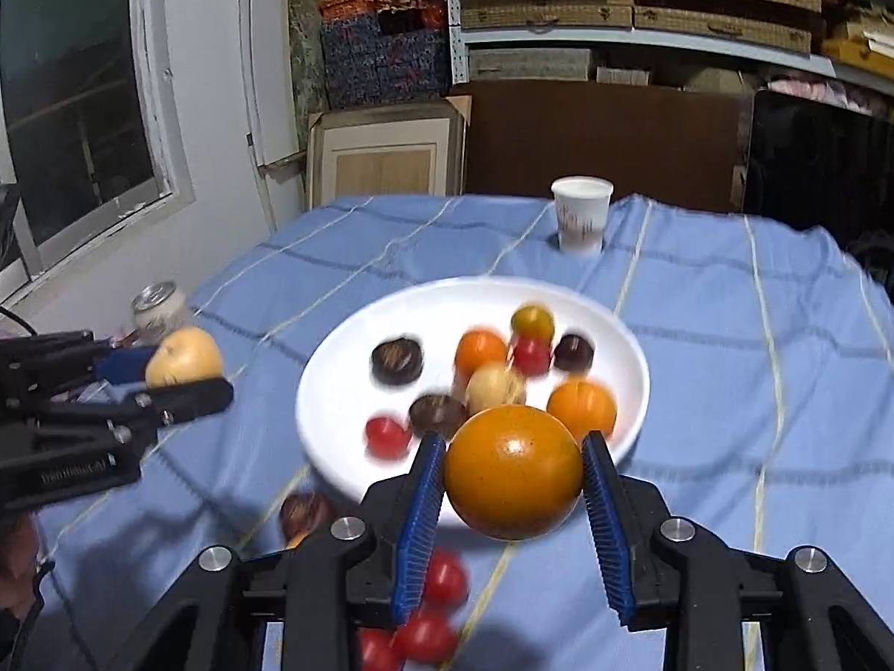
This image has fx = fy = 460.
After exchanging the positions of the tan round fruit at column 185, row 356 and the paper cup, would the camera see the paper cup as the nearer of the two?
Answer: yes
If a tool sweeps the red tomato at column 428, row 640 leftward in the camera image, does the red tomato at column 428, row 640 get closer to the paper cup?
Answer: no
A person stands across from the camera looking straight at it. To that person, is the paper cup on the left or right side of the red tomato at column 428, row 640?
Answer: left
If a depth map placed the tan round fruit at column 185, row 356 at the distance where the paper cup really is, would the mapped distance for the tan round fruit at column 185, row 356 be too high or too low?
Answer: too high
